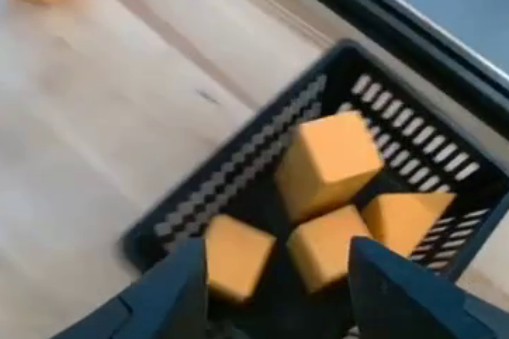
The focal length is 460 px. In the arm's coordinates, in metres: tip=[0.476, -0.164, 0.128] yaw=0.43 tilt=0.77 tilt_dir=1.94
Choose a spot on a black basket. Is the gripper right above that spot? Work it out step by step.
Black basket: at (283, 338)
Where the gripper would land: (247, 319)
Gap right in the image ≈ 0.018 m
Gap up in the image ≈ -0.009 m
Image right, in the arm's axes = (cos(yaw), sin(yaw)) = (cos(0.43), sin(0.43)) = (0.909, 0.417)
Image up, in the arm's axes = (-sin(yaw), cos(yaw)) = (-0.417, 0.909)
Move = gap right × image right + gap up × image up = 0.018 × (0.909, 0.417) + (-0.009) × (-0.417, 0.909) = (0.020, -0.001) m
Goal = tip + move = (0.476, -0.164) + (0.020, -0.001) = (0.496, -0.165) m
Distance to move = √(0.020² + (-0.001)²) = 0.02002 m
Lined up (within 0.02 m)? 0.02002 ≥ 0.02, so no
